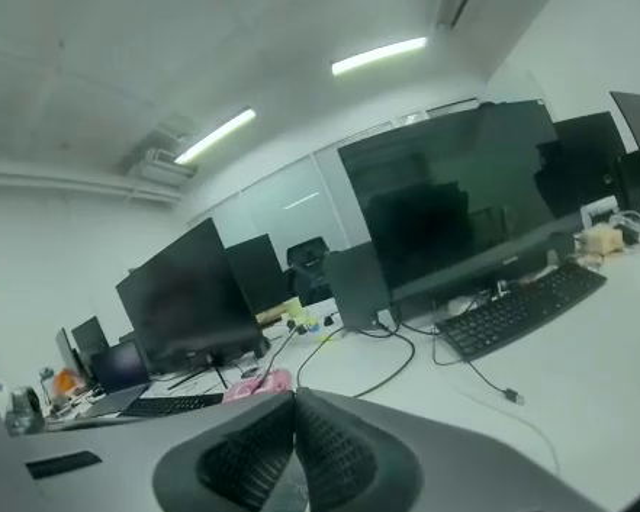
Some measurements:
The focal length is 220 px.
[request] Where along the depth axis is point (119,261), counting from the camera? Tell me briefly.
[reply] Along the camera's viewing axis, point (119,261) is 95.0 in out.
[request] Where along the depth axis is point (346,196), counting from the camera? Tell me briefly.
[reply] Along the camera's viewing axis, point (346,196) is 128.5 in out.
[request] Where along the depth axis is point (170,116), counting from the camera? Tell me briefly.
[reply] Along the camera's viewing axis, point (170,116) is 101.2 in out.
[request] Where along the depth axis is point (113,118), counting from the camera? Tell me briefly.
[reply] Along the camera's viewing axis, point (113,118) is 76.7 in out.
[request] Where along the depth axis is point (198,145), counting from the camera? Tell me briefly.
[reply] Along the camera's viewing axis, point (198,145) is 103.5 in out.
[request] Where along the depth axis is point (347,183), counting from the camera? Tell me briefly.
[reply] Along the camera's viewing axis, point (347,183) is 128.1 in out.
